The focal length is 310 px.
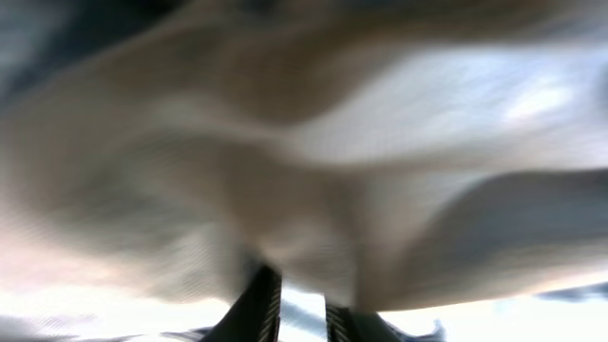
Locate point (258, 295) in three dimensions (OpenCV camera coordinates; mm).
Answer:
(-11, 29, 72)

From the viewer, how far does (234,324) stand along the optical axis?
0.060m

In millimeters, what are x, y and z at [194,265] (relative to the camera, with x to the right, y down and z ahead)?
(-27, 23, 76)

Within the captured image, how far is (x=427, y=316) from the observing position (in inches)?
4.55

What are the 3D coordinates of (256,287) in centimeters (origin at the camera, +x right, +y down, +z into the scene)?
(-1.2, 2.9, 7.6)

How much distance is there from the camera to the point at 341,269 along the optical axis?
83 millimetres

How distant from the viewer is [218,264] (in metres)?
0.077

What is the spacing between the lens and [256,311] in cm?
6.6

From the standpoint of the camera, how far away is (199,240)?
7.3cm

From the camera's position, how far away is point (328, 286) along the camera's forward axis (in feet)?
0.279

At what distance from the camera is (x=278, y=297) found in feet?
0.281

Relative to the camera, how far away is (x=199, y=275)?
3.05 inches
